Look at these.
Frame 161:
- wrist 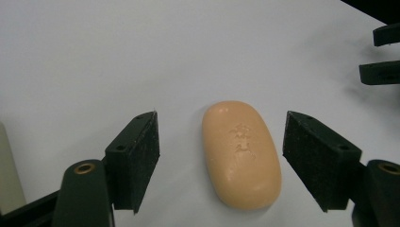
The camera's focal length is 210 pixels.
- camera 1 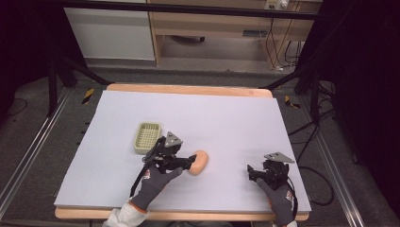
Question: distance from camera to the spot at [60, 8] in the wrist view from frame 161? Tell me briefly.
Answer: Somewhere near 26.1 cm.

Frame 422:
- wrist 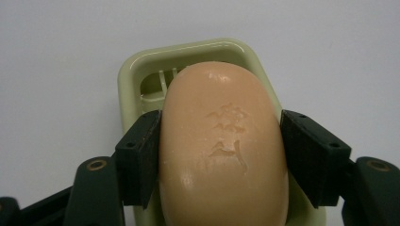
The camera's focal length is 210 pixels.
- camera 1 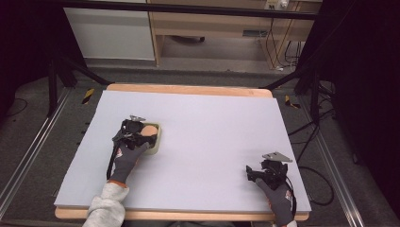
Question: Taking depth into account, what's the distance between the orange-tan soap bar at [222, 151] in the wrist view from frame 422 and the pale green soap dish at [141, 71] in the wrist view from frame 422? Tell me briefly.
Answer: Around 7.4 cm.

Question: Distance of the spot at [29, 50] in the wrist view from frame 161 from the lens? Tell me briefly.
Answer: Maybe 21.7 cm.

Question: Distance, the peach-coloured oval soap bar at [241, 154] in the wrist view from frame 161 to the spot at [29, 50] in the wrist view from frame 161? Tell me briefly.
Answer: Around 24.3 cm.

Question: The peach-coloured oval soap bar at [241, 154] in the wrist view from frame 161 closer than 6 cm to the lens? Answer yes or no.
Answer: No

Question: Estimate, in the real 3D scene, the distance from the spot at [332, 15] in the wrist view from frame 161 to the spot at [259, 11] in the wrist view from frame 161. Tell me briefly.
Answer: Approximately 13.0 cm.

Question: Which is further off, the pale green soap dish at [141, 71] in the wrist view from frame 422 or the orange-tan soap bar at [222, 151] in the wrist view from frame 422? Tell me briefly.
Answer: Farther: the pale green soap dish

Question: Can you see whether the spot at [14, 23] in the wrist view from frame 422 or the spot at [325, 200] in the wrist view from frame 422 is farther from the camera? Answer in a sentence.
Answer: The spot at [14, 23] in the wrist view from frame 422 lies farther out.

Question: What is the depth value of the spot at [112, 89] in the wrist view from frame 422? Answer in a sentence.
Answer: The spot at [112, 89] in the wrist view from frame 422 sits about 14.6 cm away.

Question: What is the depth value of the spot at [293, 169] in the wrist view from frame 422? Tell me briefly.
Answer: Looks like 8.4 cm.

